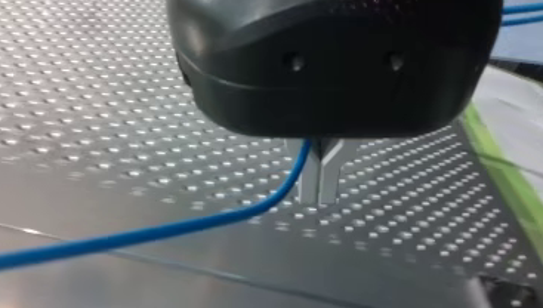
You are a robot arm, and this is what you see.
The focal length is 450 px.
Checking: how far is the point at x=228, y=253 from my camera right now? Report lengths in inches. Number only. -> 10.8
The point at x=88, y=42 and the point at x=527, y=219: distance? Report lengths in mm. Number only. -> 458
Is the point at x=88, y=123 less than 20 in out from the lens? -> Yep.
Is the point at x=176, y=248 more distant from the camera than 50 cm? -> Nope.
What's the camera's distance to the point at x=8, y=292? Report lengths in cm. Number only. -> 21.4
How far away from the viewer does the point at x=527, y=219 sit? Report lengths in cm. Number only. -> 42.6
